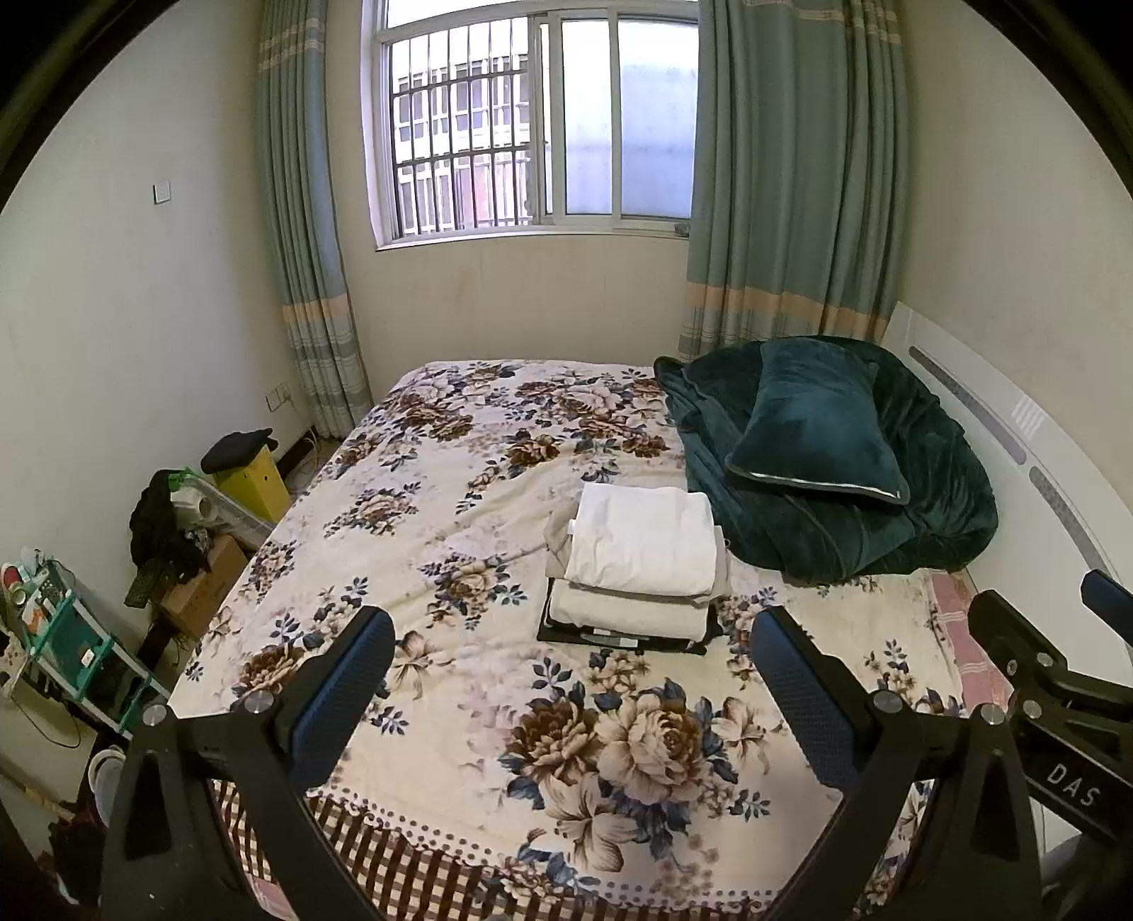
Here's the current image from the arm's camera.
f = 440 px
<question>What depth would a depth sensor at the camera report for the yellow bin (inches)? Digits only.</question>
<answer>59.2</answer>
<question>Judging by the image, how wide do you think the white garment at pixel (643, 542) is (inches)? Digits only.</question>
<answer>9.4</answer>
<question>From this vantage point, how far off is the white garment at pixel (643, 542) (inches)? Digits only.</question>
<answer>27.4</answer>
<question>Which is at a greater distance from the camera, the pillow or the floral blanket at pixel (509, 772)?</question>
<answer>pillow</answer>
